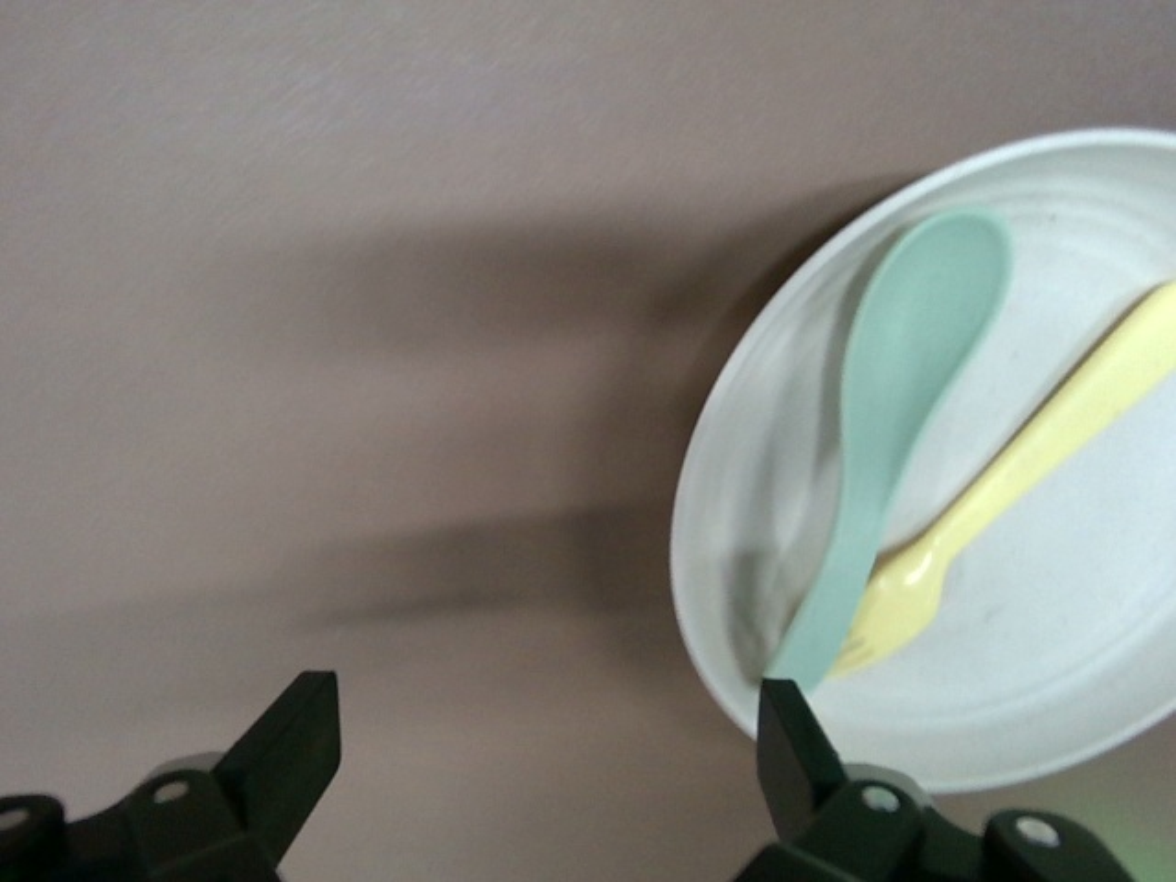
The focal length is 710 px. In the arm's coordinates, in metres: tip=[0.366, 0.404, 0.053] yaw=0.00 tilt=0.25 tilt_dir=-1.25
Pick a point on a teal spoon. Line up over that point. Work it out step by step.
Teal spoon: at (932, 294)
Going straight down, the gripper lands at: (544, 586)
Offset right in the picture ≈ 0.104 m
Offset up in the picture ≈ 0.089 m
Picture right, in the arm's axes = (cos(yaw), sin(yaw)) = (cos(0.00), sin(0.00)) = (1.000, 0.000)
Picture up, in the arm's axes = (-sin(yaw), cos(yaw)) = (0.000, 1.000)
Move = offset right × picture right + offset up × picture up = 0.104 × (1.000, 0.000) + 0.089 × (0.000, 1.000) = (0.104, 0.089) m
Goal = tip + move = (0.366, 0.404) + (0.104, 0.089) = (0.470, 0.493) m
Length of the move = √(0.104² + 0.089²) = 0.137 m
Lined up before moving (within 0.02 m)? 0.137 ≥ 0.02, so no
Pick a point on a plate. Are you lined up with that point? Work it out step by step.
Plate: at (1042, 662)
Going straight down, the gripper lands at: (544, 586)
Offset right in the picture ≈ 0.173 m
Offset up in the picture ≈ -0.042 m
Picture right, in the arm's axes = (cos(yaw), sin(yaw)) = (cos(0.00), sin(0.00)) = (1.000, 0.000)
Picture up, in the arm's axes = (-sin(yaw), cos(yaw)) = (0.000, 1.000)
Move = offset right × picture right + offset up × picture up = 0.173 × (1.000, 0.000) + (-0.042) × (0.000, 1.000) = (0.173, -0.042) m
Goal = tip + move = (0.366, 0.404) + (0.173, -0.042) = (0.539, 0.362) m
Length of the move = √(0.173² + (-0.042)²) = 0.178 m
Lined up (within 0.02 m)? 0.178 ≥ 0.02, so no
